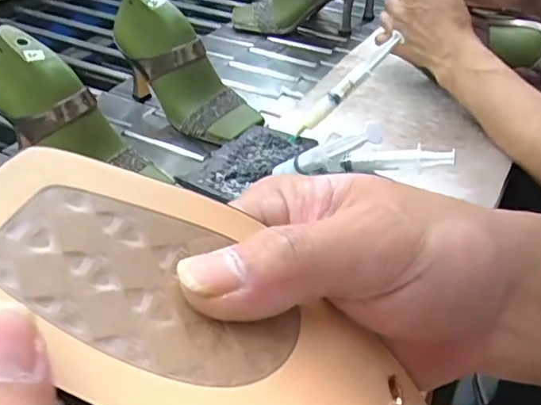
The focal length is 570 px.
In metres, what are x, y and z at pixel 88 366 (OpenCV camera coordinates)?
(-0.042, 0.038, 0.130)

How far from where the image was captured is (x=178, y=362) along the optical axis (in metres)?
0.144

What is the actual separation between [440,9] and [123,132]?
0.414m

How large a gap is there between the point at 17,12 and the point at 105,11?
0.572ft

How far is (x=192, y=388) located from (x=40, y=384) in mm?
39

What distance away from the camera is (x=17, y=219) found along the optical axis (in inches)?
5.75

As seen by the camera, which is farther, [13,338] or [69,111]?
[69,111]

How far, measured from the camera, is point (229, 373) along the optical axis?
148mm

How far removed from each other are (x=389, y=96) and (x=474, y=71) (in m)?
0.114

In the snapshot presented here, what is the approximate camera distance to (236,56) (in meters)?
0.935

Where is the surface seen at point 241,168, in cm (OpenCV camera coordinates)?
(-2.6, -3.1, 51.7)

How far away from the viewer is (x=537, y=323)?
0.734 ft

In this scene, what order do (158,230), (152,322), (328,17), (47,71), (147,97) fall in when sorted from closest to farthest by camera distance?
(152,322)
(158,230)
(47,71)
(147,97)
(328,17)

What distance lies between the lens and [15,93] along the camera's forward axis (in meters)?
0.578

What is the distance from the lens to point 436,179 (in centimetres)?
56.2

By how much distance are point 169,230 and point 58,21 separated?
1.043 meters

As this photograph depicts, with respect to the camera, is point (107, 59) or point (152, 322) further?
point (107, 59)

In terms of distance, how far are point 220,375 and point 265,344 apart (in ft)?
0.064

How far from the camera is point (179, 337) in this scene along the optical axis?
0.150m

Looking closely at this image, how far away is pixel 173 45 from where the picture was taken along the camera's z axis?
710 millimetres

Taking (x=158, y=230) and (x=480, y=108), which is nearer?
(x=158, y=230)

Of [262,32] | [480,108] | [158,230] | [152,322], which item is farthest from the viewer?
[262,32]

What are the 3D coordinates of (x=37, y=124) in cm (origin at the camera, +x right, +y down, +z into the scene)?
(-23.5, -7.9, 56.9)
